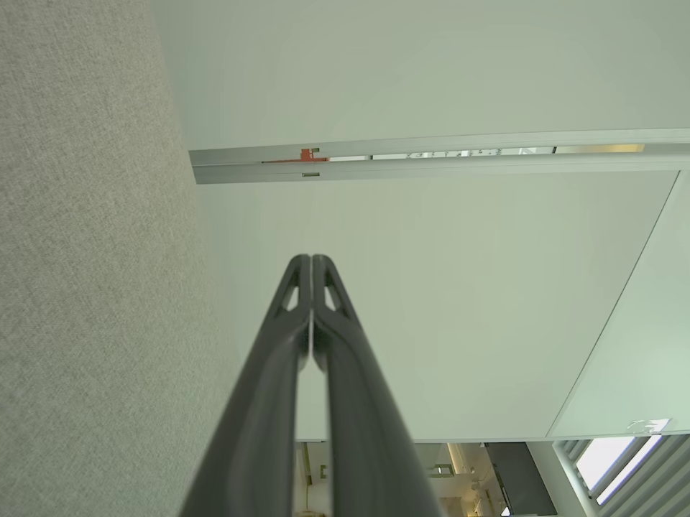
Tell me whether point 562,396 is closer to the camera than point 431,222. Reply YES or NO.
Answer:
NO.
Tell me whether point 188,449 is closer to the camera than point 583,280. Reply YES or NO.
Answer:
YES.
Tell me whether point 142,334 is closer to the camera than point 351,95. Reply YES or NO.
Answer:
YES.
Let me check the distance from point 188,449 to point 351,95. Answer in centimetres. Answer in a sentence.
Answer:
Going straight from point 188,449 to point 351,95 covers 59.0 centimetres.
